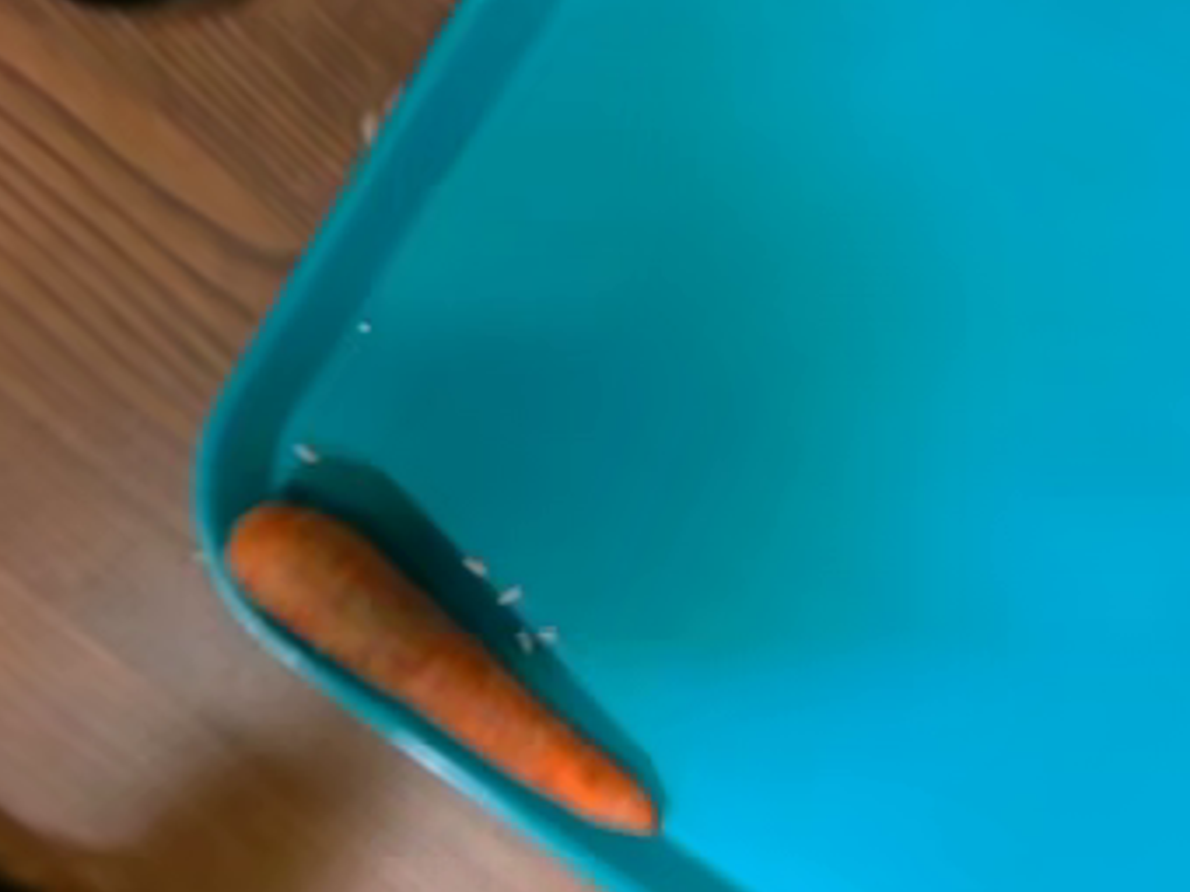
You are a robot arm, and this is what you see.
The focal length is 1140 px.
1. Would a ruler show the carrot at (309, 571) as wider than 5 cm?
No.
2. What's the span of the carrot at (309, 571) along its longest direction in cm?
12.7 cm.
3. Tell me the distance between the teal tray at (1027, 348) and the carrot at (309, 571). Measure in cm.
17.1 cm.
